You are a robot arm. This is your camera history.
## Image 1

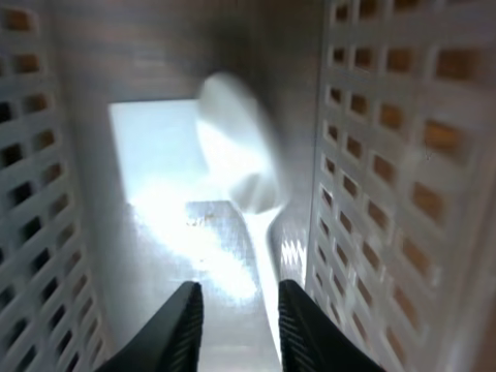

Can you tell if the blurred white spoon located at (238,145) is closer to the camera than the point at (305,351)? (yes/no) No
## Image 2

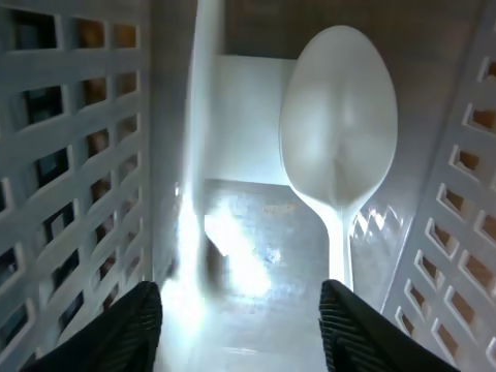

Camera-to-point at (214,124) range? About 12.5 centimeters
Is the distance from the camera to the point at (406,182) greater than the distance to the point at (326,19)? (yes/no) Yes
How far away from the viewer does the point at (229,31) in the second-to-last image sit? About 13.1 centimeters
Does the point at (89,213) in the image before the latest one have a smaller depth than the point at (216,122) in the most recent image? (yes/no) No
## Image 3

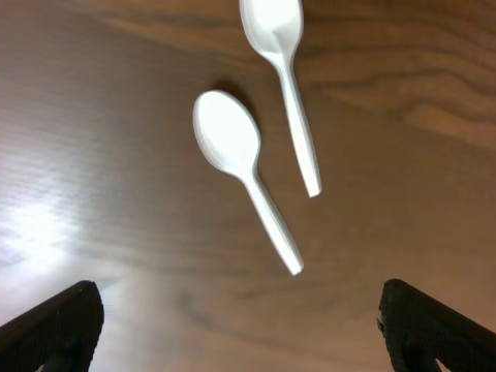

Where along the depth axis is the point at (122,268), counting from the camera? About 26.0 centimeters
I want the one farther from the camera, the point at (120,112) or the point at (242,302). The point at (242,302)
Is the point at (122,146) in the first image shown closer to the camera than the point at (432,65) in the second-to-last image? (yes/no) No
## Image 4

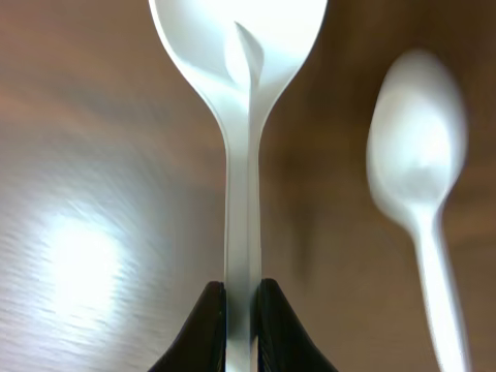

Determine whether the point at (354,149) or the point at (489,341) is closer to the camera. The point at (354,149)
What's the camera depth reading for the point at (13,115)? About 13.2 centimeters
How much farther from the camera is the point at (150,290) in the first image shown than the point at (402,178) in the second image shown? 4.3 centimeters
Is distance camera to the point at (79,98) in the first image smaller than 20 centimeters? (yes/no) Yes
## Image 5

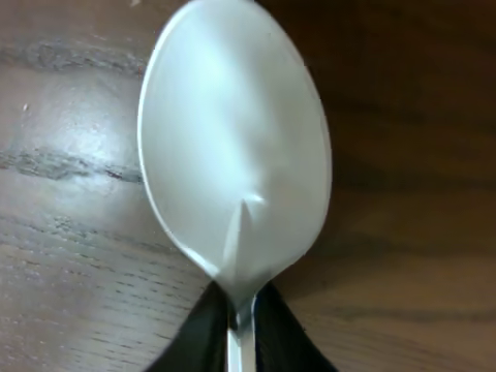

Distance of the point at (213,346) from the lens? About 6.0 centimeters
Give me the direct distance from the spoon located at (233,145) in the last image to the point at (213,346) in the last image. About 3.9 centimeters
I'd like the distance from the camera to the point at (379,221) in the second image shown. About 13.9 centimeters
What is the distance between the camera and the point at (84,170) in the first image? About 14.8 centimeters
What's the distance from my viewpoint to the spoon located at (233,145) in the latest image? About 7.0 centimeters
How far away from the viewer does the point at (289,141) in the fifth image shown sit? About 6.9 centimeters
